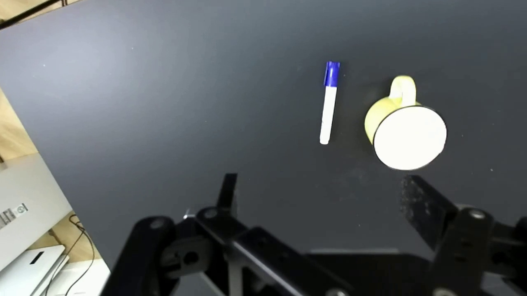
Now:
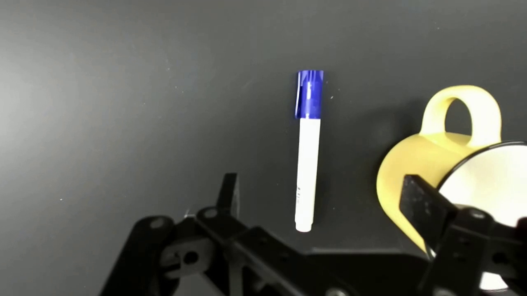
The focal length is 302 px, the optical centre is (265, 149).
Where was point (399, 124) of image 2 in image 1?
[382, 90]
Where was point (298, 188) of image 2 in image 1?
[322, 122]
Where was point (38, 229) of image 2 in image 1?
[194, 135]
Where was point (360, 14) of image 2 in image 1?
[362, 31]
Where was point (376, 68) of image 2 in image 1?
[369, 60]
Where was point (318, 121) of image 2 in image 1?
[335, 88]
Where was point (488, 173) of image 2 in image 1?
[403, 119]
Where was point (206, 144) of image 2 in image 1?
[277, 97]
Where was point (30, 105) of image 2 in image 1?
[194, 75]
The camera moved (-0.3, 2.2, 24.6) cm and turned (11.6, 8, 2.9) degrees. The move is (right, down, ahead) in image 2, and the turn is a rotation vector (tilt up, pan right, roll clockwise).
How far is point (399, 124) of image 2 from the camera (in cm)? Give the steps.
Match in image 1: (382, 90)
Lens distortion: small
Corrected for the turn = (382, 90) rotated by (-11.6, -8, -2.9) degrees = (332, 149)
Parallax in x = 332 - 399 = -67 px
Pixels from centre = 332 - 265 = 67 px
Depth = (focal length · move right - pixels from centre · move ahead) / parallax = (302 · (-0.3) - 67 · 24.6) / (-67) = (-90.6 - 1648.2) / (-67) = -1738.8 / (-67) = 26.0 cm
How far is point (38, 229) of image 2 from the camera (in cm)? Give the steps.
Match in image 1: (194, 135)
Lens distortion: small
Corrected for the turn = (194, 135) rotated by (-11.6, -8, -2.9) degrees = (147, 202)
Parallax in x = 147 - 38 = 109 px
Pixels from centre = 147 - 265 = -118 px
Depth = (focal length · move right - pixels from centre · move ahead) / parallax = (302 · (-0.3) - (-118) · 24.6) / 109 = (-90.6 - (-2902.8)) / 109 = 2812.2 / 109 = 25.8 cm
